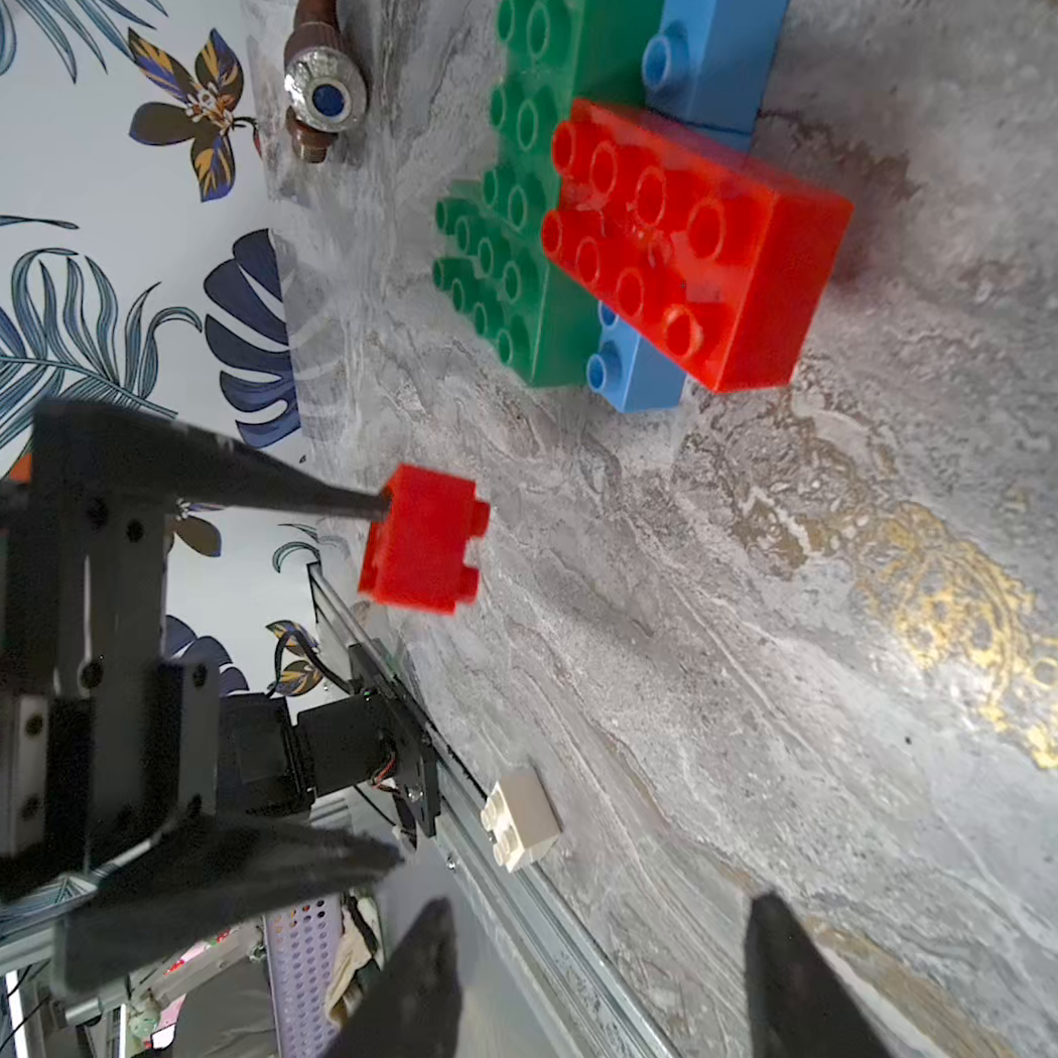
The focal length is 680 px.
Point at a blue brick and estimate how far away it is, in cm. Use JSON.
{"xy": [708, 55], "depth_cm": 13.5}
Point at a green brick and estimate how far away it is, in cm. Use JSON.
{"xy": [527, 307], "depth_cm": 17.2}
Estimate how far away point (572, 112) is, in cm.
14.1
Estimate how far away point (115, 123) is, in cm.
61.0
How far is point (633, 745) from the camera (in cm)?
23.8
